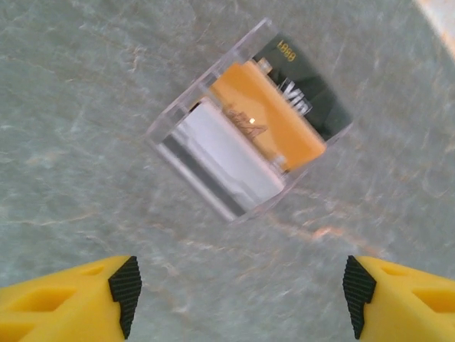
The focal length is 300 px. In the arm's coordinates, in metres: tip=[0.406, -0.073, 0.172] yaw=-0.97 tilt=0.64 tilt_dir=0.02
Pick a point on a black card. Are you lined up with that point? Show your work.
Black card: pixel (318, 100)
Spot straight below the gripper: (169, 217)
Error right in the image ≈ 0.100 m
Error up in the image ≈ 0.087 m
Image right, in the arm's axes = (cos(yaw), sin(yaw)) = (cos(-0.97), sin(-0.97)) = (0.565, -0.825)
Image up, in the arm's axes = (-sin(yaw), cos(yaw)) = (0.825, 0.565)
Move = error right * image right + error up * image up = 0.100 * (0.565, -0.825) + 0.087 * (0.825, 0.565) = (0.128, -0.033) m
Goal = tip + move = (0.406, -0.073) + (0.128, -0.033) = (0.534, -0.106) m
Length of the move = sqrt(0.128^2 + (-0.033)^2) = 0.132 m
Lined up (within 0.02 m)? 0.132 >= 0.02, so no
